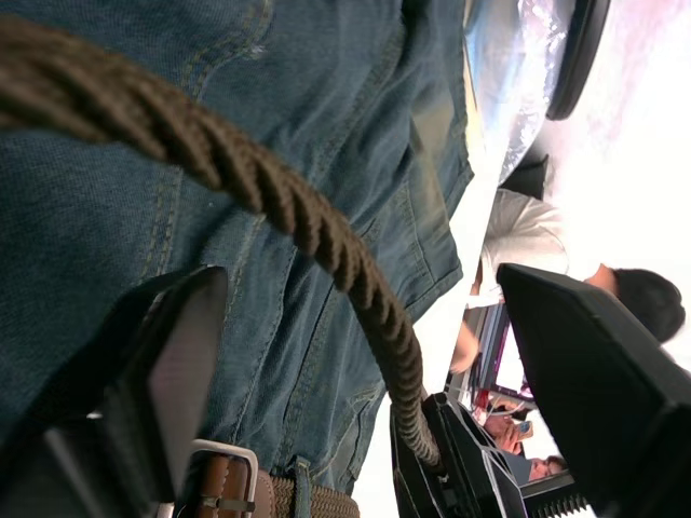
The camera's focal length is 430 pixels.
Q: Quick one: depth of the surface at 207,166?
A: 0.065 m
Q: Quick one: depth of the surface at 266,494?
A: 0.196 m
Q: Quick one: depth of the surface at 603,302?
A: 0.073 m
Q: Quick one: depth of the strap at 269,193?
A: 0.068 m
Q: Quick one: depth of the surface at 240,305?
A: 0.181 m
